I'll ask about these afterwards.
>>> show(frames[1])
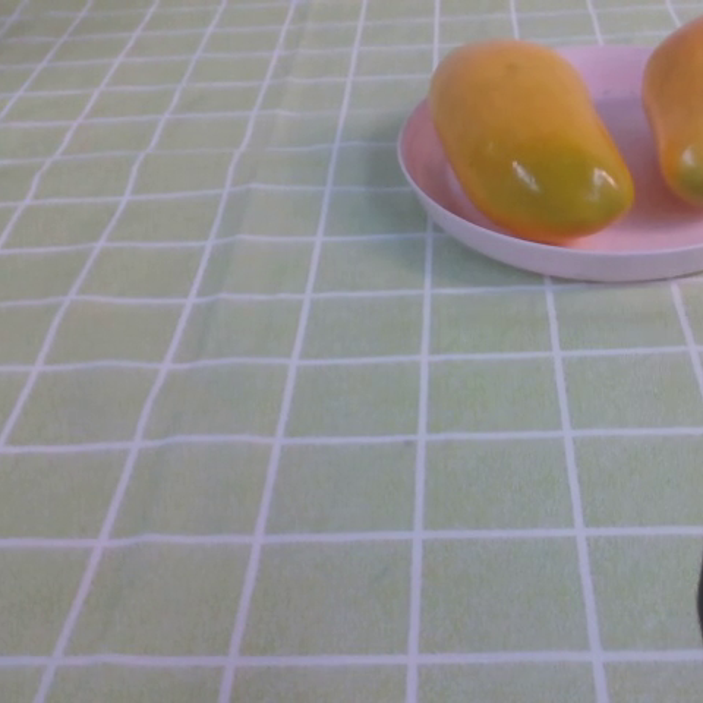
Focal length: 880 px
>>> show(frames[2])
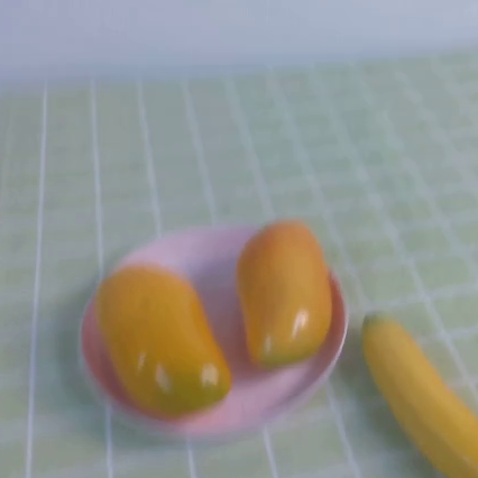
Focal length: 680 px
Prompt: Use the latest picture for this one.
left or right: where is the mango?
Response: left

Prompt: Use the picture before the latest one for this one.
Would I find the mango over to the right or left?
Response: right

